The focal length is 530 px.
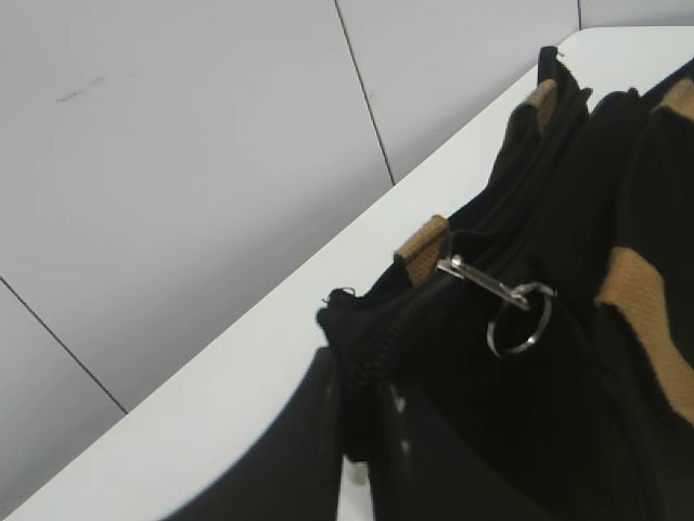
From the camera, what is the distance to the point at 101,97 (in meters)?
0.505

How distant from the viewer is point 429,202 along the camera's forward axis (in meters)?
0.545

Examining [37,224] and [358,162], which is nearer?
[37,224]

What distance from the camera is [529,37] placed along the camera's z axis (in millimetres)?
827

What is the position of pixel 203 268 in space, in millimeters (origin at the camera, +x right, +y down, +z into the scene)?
(-171, 27, 622)

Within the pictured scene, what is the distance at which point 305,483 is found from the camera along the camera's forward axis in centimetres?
6.9

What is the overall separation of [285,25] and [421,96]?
0.226 metres

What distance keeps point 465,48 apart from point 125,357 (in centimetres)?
59.8

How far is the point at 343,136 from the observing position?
684 mm

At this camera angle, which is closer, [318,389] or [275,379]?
[318,389]

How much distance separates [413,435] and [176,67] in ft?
1.754

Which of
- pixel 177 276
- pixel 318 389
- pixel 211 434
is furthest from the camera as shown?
pixel 177 276

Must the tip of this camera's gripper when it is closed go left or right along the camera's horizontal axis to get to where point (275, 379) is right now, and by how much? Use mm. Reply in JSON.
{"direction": "left", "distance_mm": 60}

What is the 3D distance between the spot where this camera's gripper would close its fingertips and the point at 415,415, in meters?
0.034

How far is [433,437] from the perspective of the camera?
0.082 meters

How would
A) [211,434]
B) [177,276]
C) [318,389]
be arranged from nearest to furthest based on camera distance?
1. [318,389]
2. [211,434]
3. [177,276]

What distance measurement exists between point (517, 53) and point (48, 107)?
0.652 metres

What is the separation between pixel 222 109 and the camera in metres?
0.580

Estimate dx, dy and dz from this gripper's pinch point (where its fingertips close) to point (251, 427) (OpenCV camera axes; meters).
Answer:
(-0.075, 0.101, 0.274)

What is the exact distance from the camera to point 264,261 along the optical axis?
26.42 inches

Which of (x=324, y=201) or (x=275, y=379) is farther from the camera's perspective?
(x=324, y=201)

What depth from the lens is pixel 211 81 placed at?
56.5 cm

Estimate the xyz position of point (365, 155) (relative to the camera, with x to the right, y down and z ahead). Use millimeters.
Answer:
(22, -121, 717)

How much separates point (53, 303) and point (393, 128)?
45.9cm

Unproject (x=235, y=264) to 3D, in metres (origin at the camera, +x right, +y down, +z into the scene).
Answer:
(-0.139, 0.023, 0.647)

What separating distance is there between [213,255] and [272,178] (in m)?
0.116

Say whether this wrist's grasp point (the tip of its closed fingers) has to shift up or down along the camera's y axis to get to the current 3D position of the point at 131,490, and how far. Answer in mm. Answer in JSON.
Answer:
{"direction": "down", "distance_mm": 143}
